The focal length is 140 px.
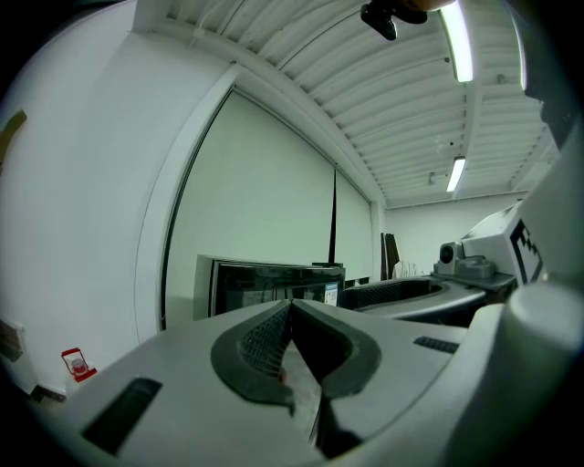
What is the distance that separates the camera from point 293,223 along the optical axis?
4.374 feet

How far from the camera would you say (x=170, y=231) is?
608 millimetres

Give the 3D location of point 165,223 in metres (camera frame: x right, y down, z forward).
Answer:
(-0.612, -0.049, 0.536)

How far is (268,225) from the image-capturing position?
1.128 metres

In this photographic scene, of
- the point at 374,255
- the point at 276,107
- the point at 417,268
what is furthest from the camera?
the point at 374,255

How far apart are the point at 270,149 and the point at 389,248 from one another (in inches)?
124.76

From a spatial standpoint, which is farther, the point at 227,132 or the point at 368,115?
the point at 368,115

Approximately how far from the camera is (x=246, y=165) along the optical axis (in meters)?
1.003

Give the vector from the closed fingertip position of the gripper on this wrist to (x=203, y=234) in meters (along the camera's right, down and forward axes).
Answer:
(-0.545, -0.047, 0.649)

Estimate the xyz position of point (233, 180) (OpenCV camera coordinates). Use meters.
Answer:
(-0.419, -0.390, 0.919)

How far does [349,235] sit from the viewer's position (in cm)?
211.8

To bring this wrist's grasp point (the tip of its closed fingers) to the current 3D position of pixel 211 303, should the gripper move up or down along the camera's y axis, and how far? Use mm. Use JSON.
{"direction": "down", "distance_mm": 63}

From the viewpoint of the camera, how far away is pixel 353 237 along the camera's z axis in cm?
221.5

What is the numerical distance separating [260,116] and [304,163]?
70.5cm

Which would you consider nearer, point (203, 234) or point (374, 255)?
point (203, 234)

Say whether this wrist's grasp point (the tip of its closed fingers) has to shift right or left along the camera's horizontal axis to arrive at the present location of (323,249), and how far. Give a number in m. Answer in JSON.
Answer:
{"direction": "right", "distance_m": 0.396}

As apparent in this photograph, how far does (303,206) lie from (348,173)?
1.430m

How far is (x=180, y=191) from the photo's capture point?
65.6 centimetres

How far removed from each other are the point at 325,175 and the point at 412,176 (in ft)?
7.479

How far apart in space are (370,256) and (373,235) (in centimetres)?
57.7

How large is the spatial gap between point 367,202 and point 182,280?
3.477 meters

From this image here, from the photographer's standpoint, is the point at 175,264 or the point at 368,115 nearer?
the point at 175,264

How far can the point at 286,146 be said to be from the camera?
134.3 centimetres

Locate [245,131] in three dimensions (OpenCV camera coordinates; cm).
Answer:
(-39.6, -87.9, 99.4)

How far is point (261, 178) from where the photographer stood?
3.603 feet

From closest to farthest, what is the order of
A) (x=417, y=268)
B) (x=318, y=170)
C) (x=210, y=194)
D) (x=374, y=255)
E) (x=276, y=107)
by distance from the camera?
(x=210, y=194) → (x=276, y=107) → (x=318, y=170) → (x=417, y=268) → (x=374, y=255)

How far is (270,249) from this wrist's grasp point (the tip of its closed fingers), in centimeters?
103.6
